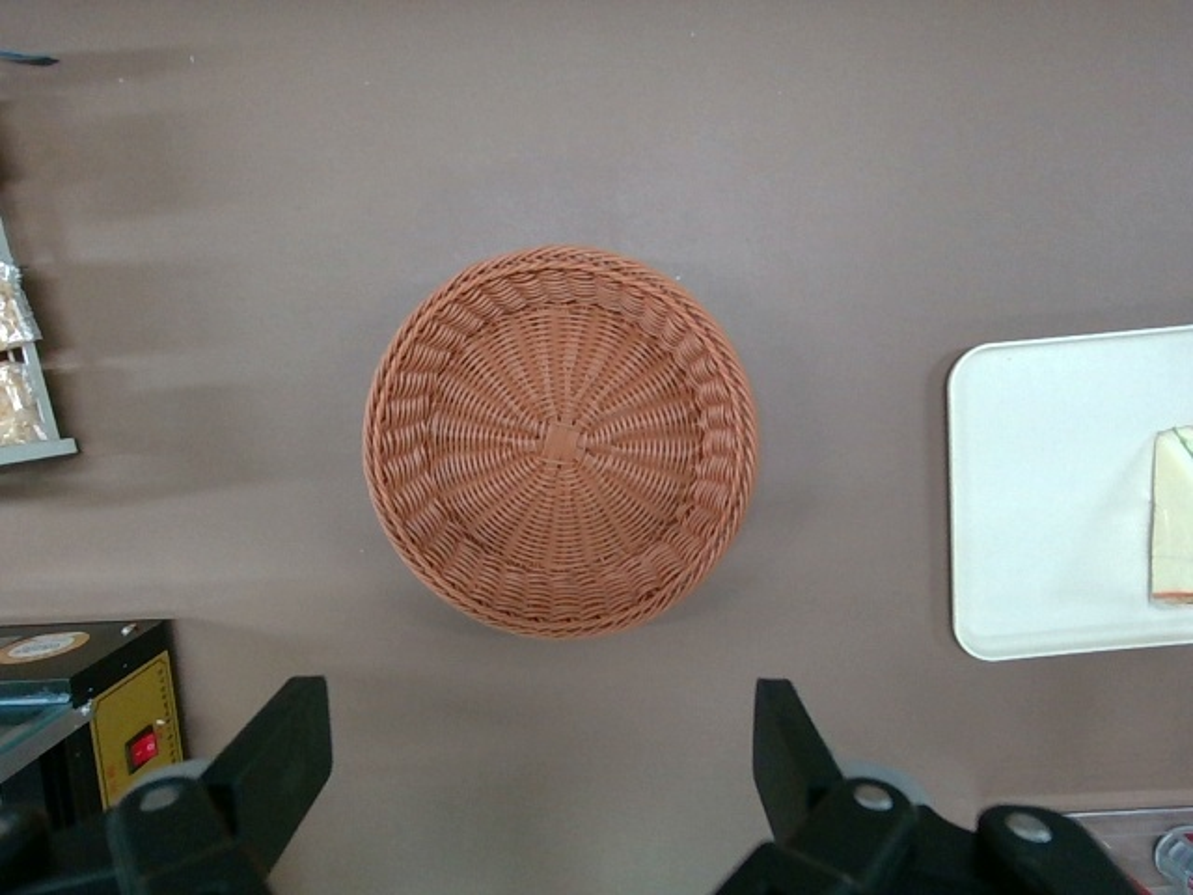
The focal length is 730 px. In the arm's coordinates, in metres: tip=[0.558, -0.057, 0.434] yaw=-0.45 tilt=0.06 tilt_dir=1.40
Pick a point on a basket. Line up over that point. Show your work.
Basket: at (562, 429)
Spot straight below the gripper: (592, 467)
Error right in the image ≈ -0.024 m
Error up in the image ≈ 0.031 m
Image right, in the arm's axes = (cos(yaw), sin(yaw)) = (cos(-0.45), sin(-0.45)) = (0.900, -0.435)
Image up, in the arm's axes = (-sin(yaw), cos(yaw)) = (0.435, 0.900)
Move = error right × image right + error up × image up = -0.024 × (0.900, -0.435) + 0.031 × (0.435, 0.900) = (-0.008, 0.038) m
Target = tip + move = (0.558, -0.057) + (-0.008, 0.038) = (0.550, -0.019) m
Distance to move = √((-0.008)² + 0.038²) = 0.039 m
Lined up before moving (within 0.02 m)? 0.039 ≥ 0.02, so no
